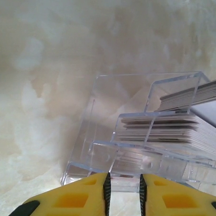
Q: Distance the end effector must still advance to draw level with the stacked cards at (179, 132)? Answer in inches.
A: about 0.6 in
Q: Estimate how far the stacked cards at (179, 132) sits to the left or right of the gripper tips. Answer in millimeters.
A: right: 29 mm
